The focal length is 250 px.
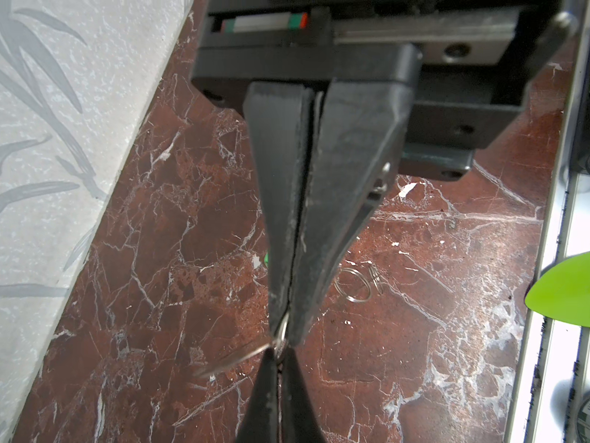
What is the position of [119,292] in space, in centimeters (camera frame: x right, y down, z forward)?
(-33.1, 12.5, 45.0)

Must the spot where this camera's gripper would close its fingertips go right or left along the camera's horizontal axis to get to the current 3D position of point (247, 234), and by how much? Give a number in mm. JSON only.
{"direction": "left", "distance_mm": 74}

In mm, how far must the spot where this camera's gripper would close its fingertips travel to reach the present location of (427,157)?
95

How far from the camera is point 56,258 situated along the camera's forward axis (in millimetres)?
480

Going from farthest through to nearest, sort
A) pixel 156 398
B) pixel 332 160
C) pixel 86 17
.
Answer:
pixel 86 17
pixel 156 398
pixel 332 160

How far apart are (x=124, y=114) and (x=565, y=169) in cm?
75.7

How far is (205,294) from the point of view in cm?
40.3

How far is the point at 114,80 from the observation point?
50.1 cm

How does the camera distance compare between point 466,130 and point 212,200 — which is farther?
point 212,200

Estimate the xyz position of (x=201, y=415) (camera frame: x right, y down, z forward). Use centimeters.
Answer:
(-14.0, 26.8, 36.2)

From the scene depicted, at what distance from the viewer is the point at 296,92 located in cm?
7.0

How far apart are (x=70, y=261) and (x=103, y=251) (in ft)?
0.315

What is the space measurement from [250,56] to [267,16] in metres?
0.013

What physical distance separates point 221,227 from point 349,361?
0.889 ft

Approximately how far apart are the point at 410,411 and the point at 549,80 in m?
0.430

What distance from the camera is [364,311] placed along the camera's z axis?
13.30 inches

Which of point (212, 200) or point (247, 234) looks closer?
point (247, 234)

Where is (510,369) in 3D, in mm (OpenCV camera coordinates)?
(236, 152, 288)

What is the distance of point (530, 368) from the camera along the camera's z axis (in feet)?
0.933

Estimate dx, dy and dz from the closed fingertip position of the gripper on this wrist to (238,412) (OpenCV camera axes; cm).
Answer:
(-7.5, 20.2, 25.5)

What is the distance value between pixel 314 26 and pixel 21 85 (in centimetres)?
57.2

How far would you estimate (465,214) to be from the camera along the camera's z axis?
33.3 centimetres

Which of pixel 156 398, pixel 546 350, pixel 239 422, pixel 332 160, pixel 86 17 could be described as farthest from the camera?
pixel 86 17

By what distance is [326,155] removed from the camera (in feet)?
0.226

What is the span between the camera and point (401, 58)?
62 mm

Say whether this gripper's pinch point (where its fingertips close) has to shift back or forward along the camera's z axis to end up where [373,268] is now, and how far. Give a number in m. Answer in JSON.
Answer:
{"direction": "forward", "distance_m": 0.252}

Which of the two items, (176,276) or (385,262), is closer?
(385,262)
